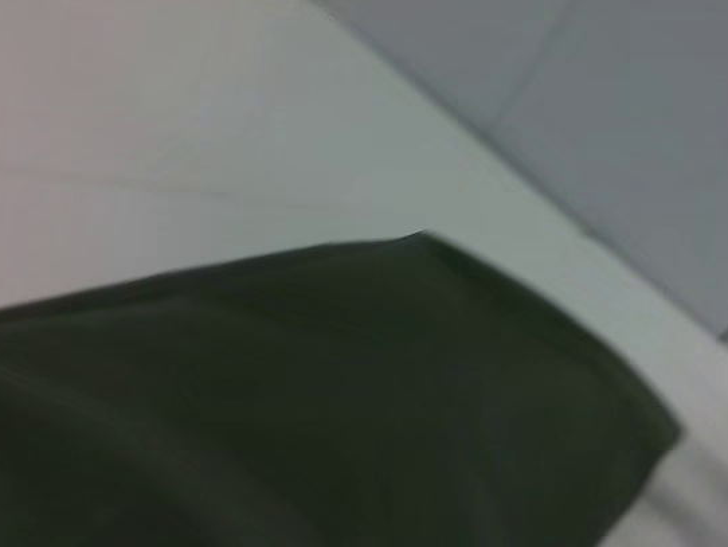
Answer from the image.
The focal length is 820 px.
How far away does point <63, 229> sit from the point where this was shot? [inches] 16.0 in from the camera.
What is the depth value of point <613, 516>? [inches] Estimated at 17.5 in.
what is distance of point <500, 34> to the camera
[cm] Roughly 98.4 cm from the viewpoint.
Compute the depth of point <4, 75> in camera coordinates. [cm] It's roughly 50.4 cm from the lens.
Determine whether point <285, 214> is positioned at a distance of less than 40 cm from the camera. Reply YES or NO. NO.
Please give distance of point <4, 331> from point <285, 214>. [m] roughly 0.251 m
